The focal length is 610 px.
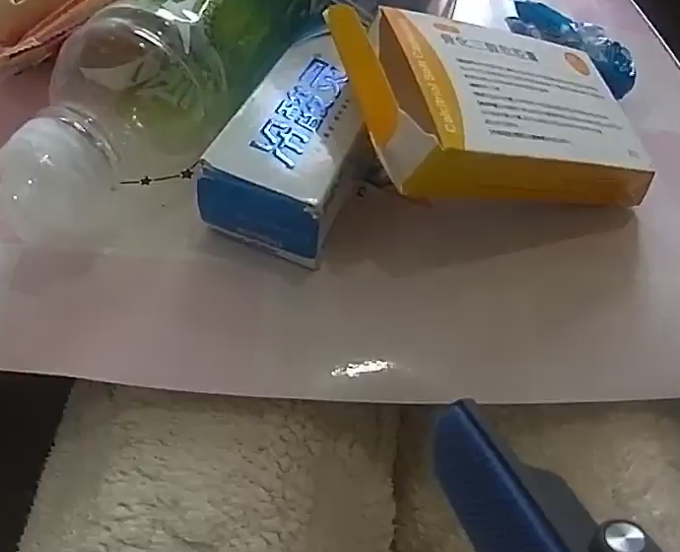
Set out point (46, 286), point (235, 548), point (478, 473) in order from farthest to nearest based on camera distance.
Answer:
point (46, 286)
point (235, 548)
point (478, 473)

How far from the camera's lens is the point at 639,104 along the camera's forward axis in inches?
12.34

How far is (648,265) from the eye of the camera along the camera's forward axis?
0.817 feet

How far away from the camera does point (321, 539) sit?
20.0 cm

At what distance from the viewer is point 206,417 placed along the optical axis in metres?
0.20

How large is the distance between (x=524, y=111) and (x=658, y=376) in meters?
0.12

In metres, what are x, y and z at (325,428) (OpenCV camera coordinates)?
(-0.004, 0.054, 0.212)

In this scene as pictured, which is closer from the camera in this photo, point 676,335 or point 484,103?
point 484,103

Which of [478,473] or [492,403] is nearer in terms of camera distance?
[478,473]

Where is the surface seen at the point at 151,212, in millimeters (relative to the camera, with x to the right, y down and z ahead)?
(-75, -26, 234)

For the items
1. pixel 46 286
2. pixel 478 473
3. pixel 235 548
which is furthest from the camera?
pixel 46 286

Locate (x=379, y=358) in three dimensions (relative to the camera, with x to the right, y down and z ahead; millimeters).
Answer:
(15, 29, 212)

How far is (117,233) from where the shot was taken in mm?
227

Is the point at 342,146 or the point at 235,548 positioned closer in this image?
the point at 235,548

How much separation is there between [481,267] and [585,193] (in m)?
0.05

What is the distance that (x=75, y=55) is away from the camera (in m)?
0.20

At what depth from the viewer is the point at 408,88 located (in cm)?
19.7

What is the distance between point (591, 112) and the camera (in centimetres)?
22.5

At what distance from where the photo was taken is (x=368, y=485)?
220 mm

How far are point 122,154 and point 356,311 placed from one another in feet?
0.34

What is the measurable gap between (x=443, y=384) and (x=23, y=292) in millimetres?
159

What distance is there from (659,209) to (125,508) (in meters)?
0.27

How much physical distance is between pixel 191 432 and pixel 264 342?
4.0cm
